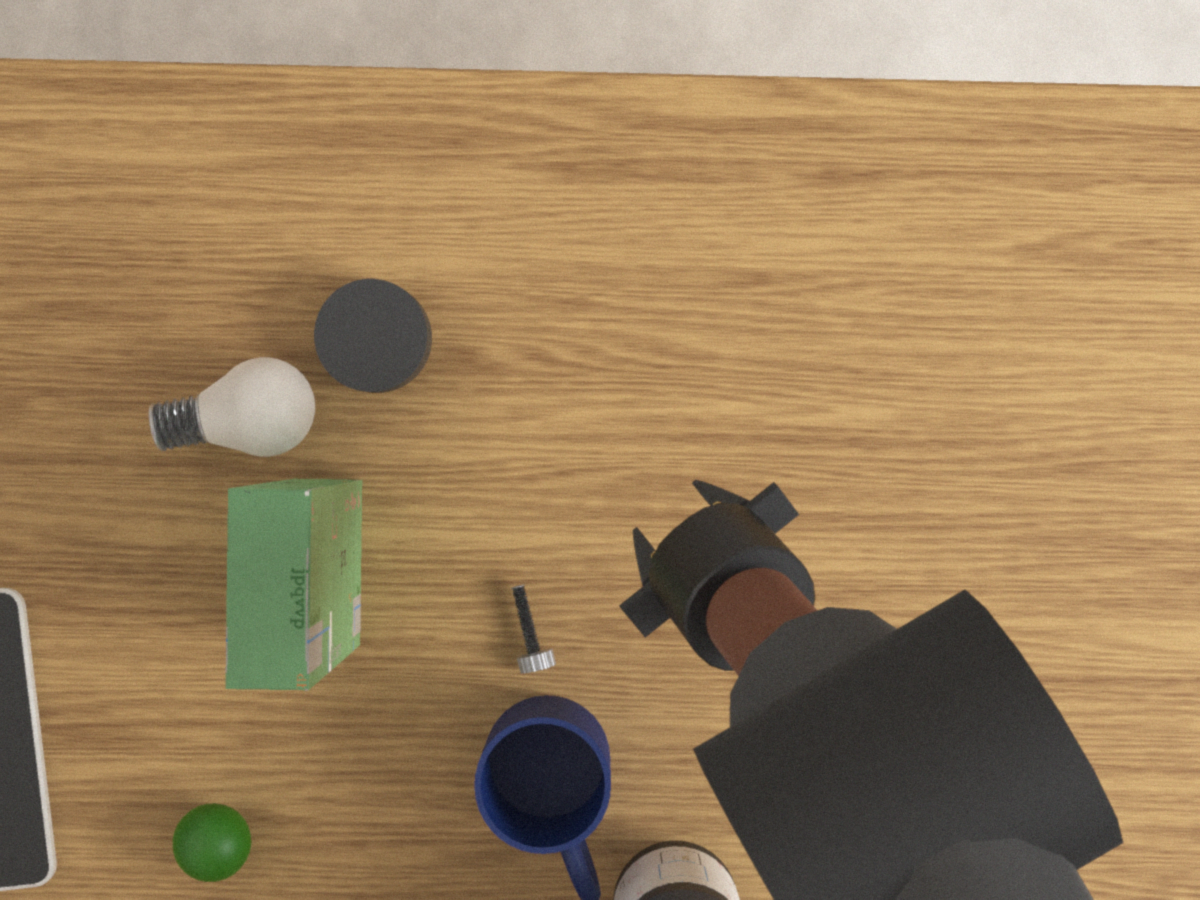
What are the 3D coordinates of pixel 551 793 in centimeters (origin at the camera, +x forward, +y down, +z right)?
(95.9, 18.0, -2.5)

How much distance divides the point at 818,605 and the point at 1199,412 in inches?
8.81

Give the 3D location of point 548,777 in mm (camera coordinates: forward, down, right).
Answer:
(959, 171, -27)

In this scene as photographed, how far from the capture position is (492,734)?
0.911 metres

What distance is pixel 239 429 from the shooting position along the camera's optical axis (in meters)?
0.915

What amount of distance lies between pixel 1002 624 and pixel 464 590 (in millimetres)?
283

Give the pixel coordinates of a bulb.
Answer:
(240, 411)

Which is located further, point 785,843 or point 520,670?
point 520,670

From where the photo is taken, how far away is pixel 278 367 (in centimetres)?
92.3

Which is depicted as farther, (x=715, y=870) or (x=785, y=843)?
(x=715, y=870)

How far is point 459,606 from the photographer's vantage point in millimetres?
962

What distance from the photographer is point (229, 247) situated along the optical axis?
0.960 meters

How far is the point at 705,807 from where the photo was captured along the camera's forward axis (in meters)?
0.963

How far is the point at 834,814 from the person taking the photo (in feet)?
1.911

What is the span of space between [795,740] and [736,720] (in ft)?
0.249

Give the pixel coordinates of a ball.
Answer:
(211,842)

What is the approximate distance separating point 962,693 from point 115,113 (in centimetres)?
58.3

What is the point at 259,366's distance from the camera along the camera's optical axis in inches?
36.23

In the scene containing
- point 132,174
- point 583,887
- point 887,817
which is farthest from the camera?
point 132,174
